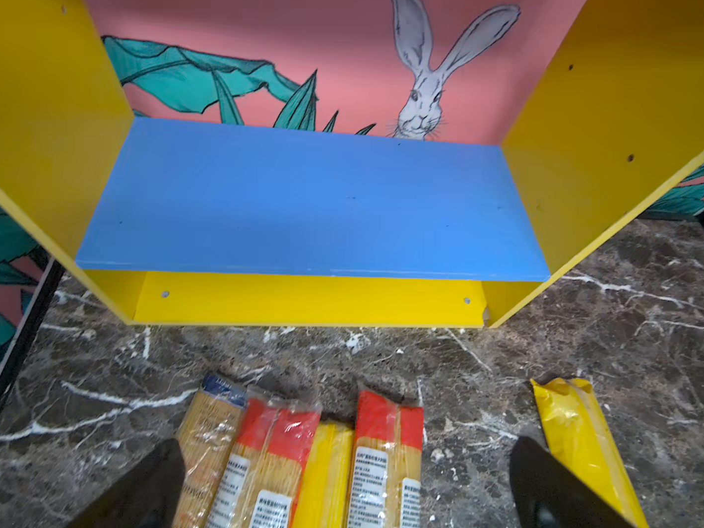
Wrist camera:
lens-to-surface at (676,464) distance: 43.5 cm.
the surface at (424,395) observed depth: 43.3 cm.
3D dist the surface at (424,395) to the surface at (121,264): 37.0 cm.
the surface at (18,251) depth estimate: 44.1 cm.
